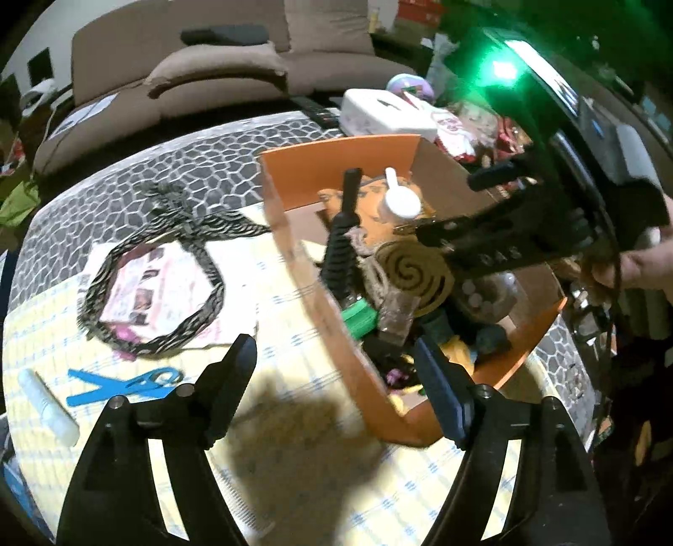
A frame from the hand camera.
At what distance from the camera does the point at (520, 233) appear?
Approximately 10 centimeters.
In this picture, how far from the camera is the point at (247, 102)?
Depth: 77 centimeters.
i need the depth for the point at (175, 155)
Looks like 38 centimeters.
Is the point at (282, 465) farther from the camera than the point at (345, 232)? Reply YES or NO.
NO
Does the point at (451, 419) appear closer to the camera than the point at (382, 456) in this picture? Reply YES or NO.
YES
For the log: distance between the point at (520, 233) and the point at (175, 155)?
Just about 52 centimeters.
